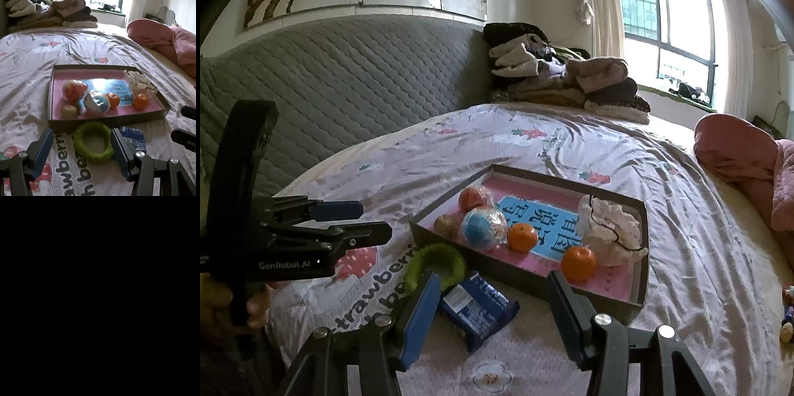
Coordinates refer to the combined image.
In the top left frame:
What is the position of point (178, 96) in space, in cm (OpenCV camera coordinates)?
(31.1, -0.7, 38.9)

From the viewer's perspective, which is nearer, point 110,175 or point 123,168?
point 123,168

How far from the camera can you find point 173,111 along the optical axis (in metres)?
0.325

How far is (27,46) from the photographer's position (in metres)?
0.515

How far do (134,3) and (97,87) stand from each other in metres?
3.068

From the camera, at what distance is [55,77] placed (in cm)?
35.1

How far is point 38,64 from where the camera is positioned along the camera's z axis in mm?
393

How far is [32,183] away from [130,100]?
0.297 metres

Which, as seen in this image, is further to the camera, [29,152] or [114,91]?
[114,91]

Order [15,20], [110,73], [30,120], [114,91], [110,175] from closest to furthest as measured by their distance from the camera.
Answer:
[110,175] < [30,120] < [114,91] < [110,73] < [15,20]

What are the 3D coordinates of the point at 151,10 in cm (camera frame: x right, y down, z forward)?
(153.8, -234.5, 240.8)

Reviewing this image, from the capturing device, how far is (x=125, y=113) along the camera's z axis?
0.933 ft

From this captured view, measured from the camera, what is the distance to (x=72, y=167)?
170 millimetres

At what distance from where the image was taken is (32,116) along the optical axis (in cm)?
23.5

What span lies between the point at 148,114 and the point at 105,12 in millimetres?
2996

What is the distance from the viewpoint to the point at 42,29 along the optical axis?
776mm

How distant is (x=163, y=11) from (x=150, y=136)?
12.066 feet
